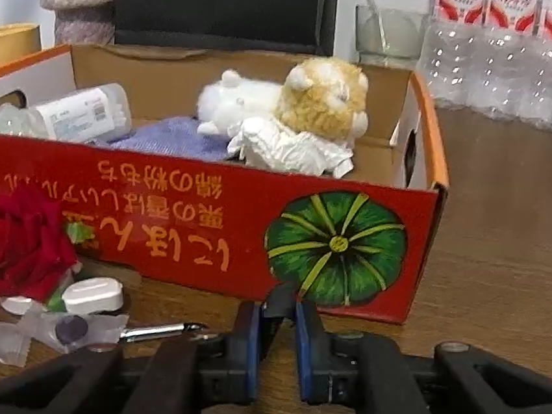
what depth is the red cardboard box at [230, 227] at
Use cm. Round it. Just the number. 21
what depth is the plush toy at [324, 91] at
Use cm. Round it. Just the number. 29
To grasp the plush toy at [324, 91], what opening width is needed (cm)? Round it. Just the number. 5
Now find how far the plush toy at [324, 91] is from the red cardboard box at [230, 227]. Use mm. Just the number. 126
